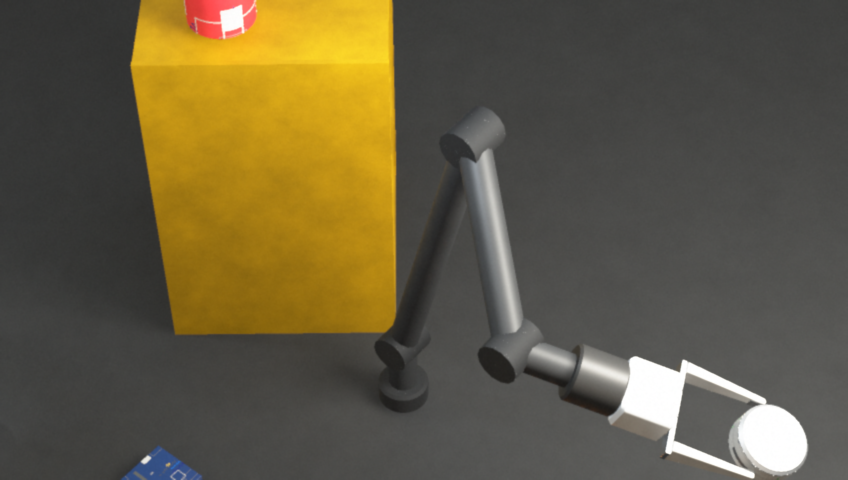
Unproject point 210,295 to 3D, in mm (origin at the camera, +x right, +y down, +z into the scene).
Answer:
(-296, 77, 2501)

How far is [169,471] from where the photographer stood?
2.37 meters

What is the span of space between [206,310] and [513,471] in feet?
1.60

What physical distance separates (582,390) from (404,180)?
85.5cm

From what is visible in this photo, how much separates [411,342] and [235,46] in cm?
45.7

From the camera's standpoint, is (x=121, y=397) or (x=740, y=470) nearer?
(x=740, y=470)

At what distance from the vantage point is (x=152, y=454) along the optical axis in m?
2.39

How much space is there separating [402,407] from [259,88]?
0.51 meters

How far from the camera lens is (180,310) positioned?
2.52m

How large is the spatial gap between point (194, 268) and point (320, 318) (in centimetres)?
19.9

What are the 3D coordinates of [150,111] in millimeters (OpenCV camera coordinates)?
(-341, -160, 2245)

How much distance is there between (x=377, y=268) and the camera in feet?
8.08

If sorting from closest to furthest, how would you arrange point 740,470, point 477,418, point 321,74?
point 740,470
point 321,74
point 477,418

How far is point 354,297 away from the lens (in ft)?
8.22

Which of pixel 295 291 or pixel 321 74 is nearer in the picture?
pixel 321 74

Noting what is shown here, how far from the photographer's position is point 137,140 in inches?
111.52

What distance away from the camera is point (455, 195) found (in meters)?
2.09

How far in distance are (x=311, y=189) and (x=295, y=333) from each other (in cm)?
29.4

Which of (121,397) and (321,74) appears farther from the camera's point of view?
(121,397)

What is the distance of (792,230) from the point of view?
2.69 m

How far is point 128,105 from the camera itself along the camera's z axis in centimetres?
288.8

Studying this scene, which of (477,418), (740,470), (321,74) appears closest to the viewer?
(740,470)

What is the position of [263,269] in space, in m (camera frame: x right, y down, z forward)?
(-0.219, 0.040, 2.462)
